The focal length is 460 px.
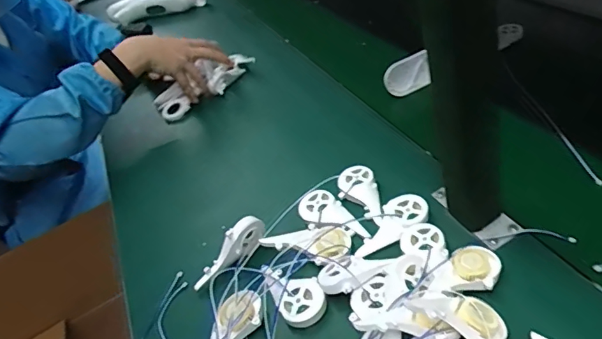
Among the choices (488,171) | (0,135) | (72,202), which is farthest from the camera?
(72,202)

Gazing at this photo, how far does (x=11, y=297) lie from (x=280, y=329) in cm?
65.1

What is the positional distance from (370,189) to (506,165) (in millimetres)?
200

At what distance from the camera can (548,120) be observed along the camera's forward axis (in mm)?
580

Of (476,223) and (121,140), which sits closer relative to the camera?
(476,223)

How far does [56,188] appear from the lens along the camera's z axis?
3.217ft

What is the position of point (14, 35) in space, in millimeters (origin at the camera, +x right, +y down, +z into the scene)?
(-552, -262, 947)

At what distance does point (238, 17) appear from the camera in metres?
1.18

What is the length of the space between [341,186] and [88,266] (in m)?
0.59

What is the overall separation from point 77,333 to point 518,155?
90.8 centimetres

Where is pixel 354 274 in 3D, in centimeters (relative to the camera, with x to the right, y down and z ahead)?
(5.2, 9.9, 44.4)

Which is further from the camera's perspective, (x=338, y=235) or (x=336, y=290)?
(x=338, y=235)

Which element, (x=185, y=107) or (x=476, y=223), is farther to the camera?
(x=185, y=107)

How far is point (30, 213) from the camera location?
0.97 meters

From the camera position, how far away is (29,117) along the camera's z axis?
71.3 cm

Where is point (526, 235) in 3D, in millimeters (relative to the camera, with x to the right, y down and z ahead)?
(224, 66, 446)

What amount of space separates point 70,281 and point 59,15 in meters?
0.57

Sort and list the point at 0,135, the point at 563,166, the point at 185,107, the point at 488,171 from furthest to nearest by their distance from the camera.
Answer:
the point at 185,107 > the point at 0,135 > the point at 563,166 > the point at 488,171

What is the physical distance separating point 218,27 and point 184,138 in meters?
0.52

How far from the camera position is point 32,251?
854mm

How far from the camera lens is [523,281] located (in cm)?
42.1

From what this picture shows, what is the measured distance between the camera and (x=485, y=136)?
15.63 inches

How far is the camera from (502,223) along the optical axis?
0.46 metres
